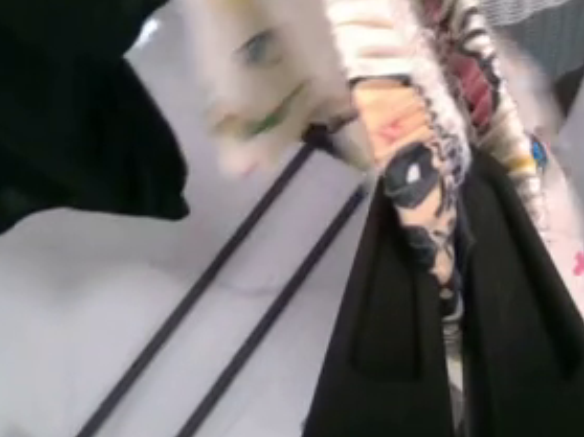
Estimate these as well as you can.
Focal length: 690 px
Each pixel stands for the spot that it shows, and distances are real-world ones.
Query: How far are point (335, 245) and point (24, 300) from each other? No need to be exact. Say it as you would aloud.
Result: Fifty-five centimetres.
Query: i need the depth for point (166, 293)
No need to be exact. Say it as you would aloud.
Result: One hundred eighteen centimetres.
Query: How much distance separates the camera from point (24, 289)? No need to be exact. Say it as you would aloud.
Result: One hundred twenty-four centimetres.
Query: I need to know which is nearer the camera, point (335, 245) or point (9, 61).
Result: Point (9, 61).
Query: What's the front-to-back distance from point (289, 377) to point (24, 300), relative to the camera? No need to be exact. Say it as you would aloud.
Result: Eighteen centimetres.
